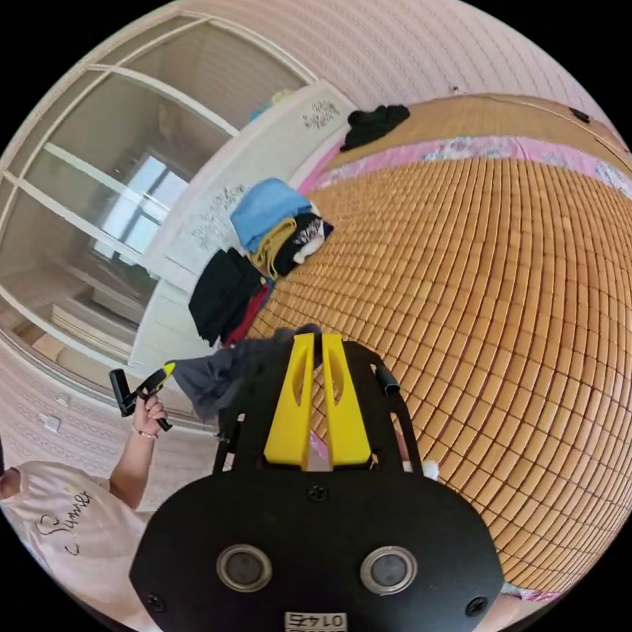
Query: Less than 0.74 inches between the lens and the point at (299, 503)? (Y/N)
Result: N.
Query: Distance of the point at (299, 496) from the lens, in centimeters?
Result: 3.9 centimeters, roughly.
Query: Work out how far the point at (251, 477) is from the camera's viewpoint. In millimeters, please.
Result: Looks like 43 millimeters.
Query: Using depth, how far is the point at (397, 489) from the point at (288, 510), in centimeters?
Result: About 2.9 centimeters, straight-line.
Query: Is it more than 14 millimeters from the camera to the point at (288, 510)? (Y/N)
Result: Y.
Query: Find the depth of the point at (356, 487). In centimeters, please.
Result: Around 4.1 centimeters.
